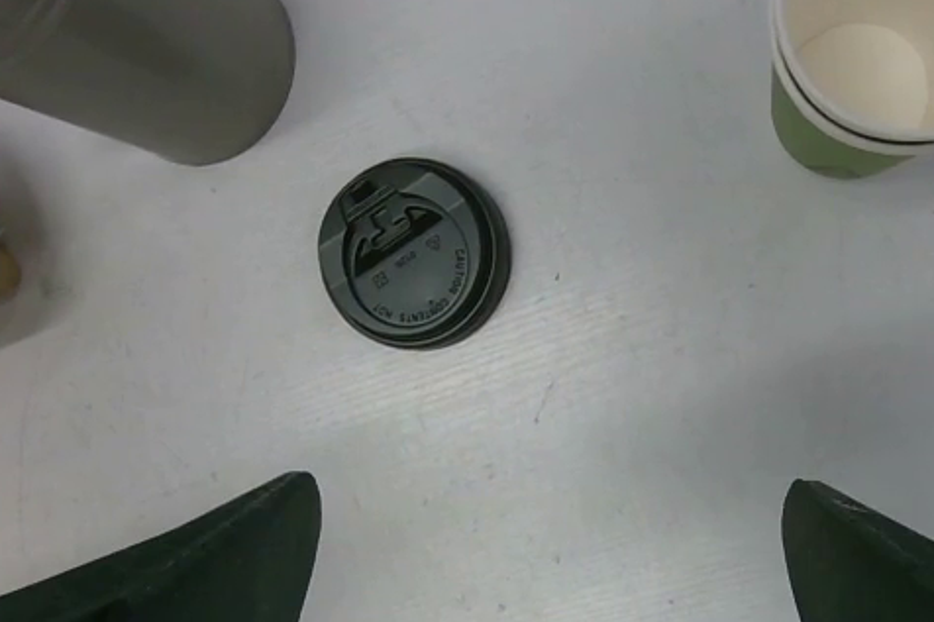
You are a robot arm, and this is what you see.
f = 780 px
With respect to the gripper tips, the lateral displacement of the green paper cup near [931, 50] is 0.159 m to the right.
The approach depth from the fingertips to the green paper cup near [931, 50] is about 0.241 m.
